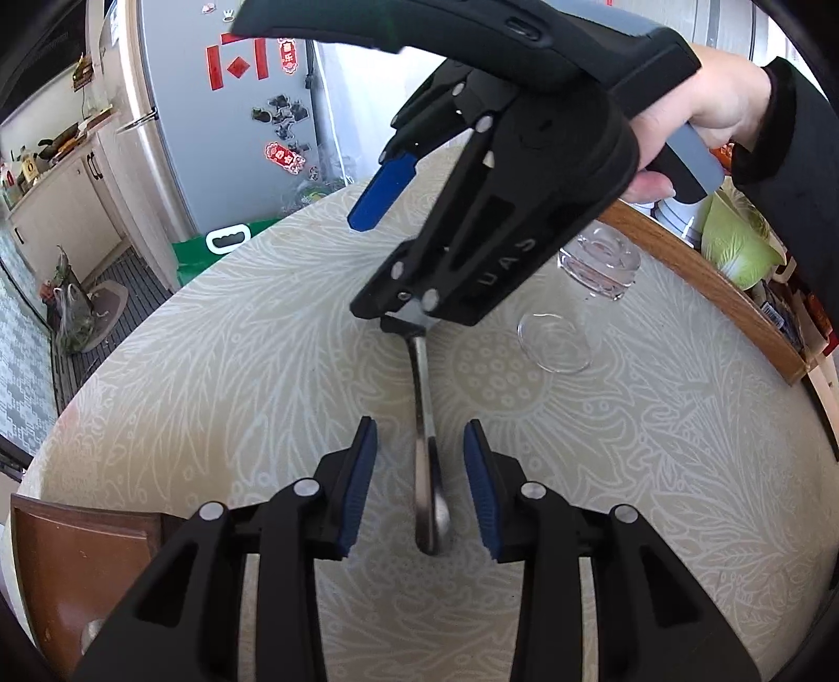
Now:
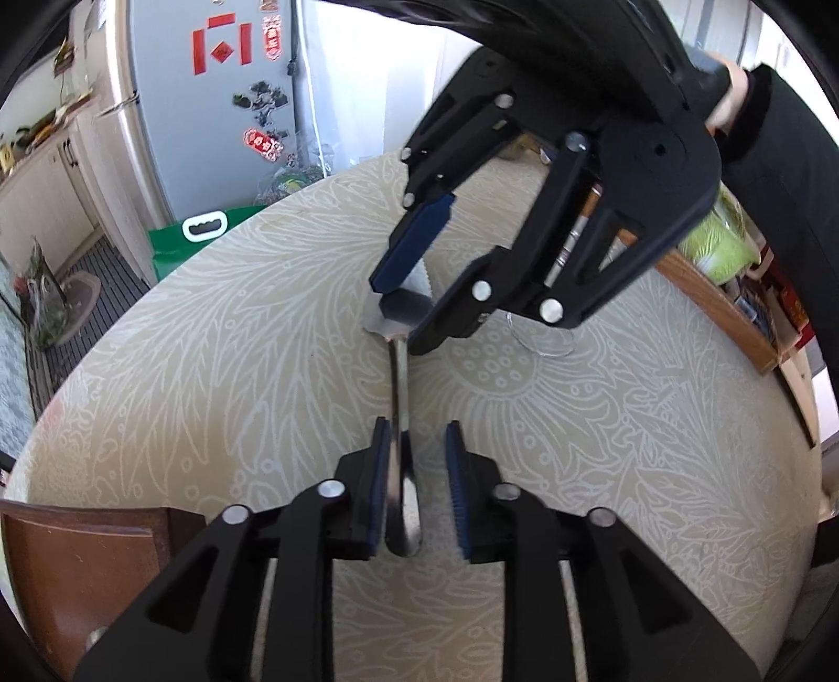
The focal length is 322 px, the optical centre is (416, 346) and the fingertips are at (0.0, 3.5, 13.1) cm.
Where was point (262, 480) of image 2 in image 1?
[258, 493]
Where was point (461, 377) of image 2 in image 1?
[465, 395]
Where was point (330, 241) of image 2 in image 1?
[339, 254]
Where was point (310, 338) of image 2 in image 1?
[312, 353]
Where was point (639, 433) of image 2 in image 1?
[657, 454]
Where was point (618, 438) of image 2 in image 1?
[634, 460]
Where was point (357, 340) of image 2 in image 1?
[359, 356]
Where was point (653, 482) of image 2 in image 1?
[670, 507]
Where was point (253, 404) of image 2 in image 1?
[254, 417]
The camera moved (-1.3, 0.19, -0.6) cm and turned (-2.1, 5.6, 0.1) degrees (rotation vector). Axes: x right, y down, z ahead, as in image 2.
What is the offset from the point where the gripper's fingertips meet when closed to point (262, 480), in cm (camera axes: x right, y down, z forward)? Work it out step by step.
In image 1: (258, 493)
Lens distortion: too large to triangulate
Depth ≈ 11.2 cm
Right of the camera ≈ -6.3 cm
Down from the camera ≈ 5.4 cm
Offset = (right, down, depth) − fingertips = (-6.3, 5.4, 11.2) − (0.0, 3.5, 13.1) = (-6.3, 1.9, -1.9) cm
If I closed now, would that point be between the fingertips? no
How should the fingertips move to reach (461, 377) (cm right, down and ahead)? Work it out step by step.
In image 1: (465, 395)
Lens distortion: small
With the camera's turn undone = (465, 395) rotated by (2.1, -5.6, -0.1) degrees = (433, 382)
Shift in x = 433 − 461 = -28 px
Pixels from centre = 433 − 416 = 17 px
Depth = (focal length × move right − pixels from centre × move ahead) / shift = (322 × (-1.3) − 17 × (-0.6)) / (-28) = (-418.6 − (-10.2)) / (-28) = -408.4 / (-28) = 14.6 cm
Right of the camera = (x − centre x) × depth / focal length = (461 − 416) × 14.6 / 322 = 2.0 cm
Down from the camera = (y − centre y) × depth / focal length = (377 − 346) × 14.6 / 322 = 1.4 cm
Offset = (right, down, depth) − fingertips = (2.0, 1.4, 14.6) − (0.0, 3.5, 13.1) = (2.0, -2.1, 1.5) cm
If I closed now, would that point be between the fingertips? no
